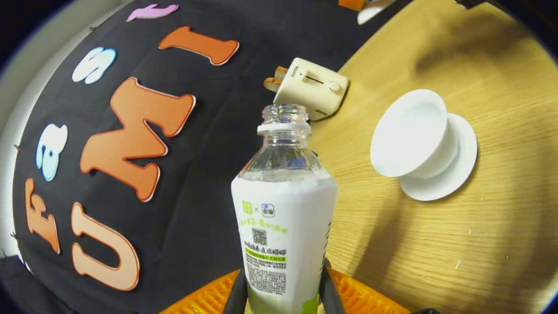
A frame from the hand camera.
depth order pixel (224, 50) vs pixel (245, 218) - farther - Pixel (224, 50).
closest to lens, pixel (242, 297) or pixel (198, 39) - Pixel (242, 297).
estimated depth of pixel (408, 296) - 4 inches.
